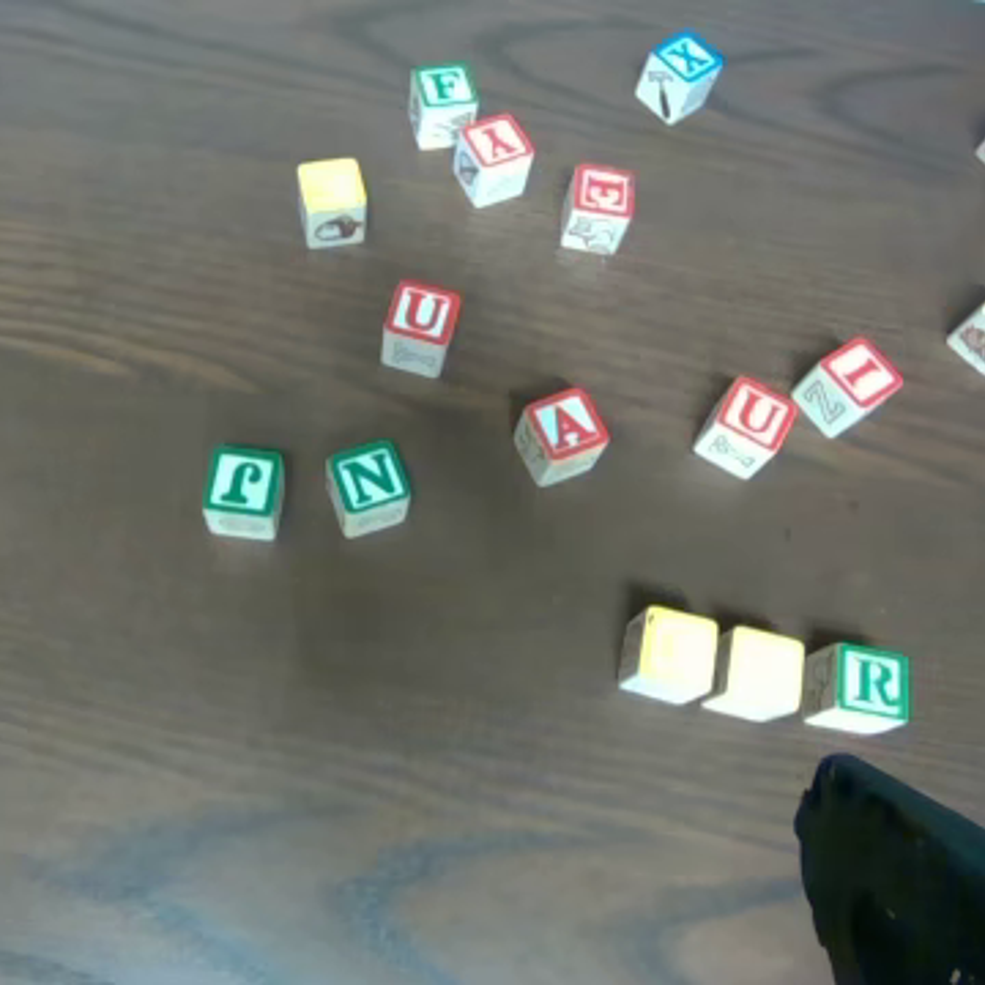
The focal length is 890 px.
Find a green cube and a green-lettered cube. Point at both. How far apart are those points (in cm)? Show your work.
Green cube: pixel (855, 674), depth ≈ 35.8 cm
Green-lettered cube: pixel (247, 474), depth ≈ 37.7 cm
Offset across the image ≈ 26.1 cm
Depth offset = 37.7 − 35.8 = 1.9 cm
Distance = √(offset across the image² + depth offset²) = √(26.1² + 1.9²) = 26.2 cm
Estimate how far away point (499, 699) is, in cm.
37.7
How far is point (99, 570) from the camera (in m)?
0.39
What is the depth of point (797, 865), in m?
0.36
